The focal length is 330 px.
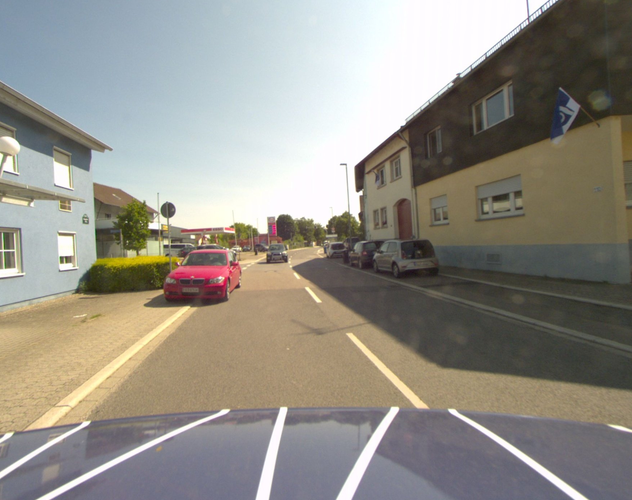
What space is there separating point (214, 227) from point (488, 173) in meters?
49.5

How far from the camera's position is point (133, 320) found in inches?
284

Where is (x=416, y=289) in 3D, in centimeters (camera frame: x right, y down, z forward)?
(313, 127, 1093)

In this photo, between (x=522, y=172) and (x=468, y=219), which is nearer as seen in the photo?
(x=522, y=172)

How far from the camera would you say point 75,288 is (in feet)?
35.0

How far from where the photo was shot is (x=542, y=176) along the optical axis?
34.9 feet

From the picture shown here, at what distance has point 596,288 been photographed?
365 inches

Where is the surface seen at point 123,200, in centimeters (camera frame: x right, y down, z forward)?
(-2411, -620, 3855)

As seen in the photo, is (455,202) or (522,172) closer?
(522,172)

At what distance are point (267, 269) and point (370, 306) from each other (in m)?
14.2

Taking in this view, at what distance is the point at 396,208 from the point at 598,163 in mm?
12297

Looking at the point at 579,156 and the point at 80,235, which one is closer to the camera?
the point at 579,156

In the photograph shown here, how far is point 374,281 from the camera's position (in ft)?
45.6

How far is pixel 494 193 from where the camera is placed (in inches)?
503

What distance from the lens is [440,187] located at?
15.9 meters

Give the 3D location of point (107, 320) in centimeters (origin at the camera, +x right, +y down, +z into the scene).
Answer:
(-485, 164, 720)

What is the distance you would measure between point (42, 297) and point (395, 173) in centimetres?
1879

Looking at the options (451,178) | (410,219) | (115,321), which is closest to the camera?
(115,321)

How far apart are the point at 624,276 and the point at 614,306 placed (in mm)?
2056

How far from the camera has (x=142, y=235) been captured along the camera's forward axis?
992 inches

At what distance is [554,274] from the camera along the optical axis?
10.5m

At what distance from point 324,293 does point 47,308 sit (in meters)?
8.35

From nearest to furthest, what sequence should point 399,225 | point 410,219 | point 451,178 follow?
point 451,178 → point 410,219 → point 399,225
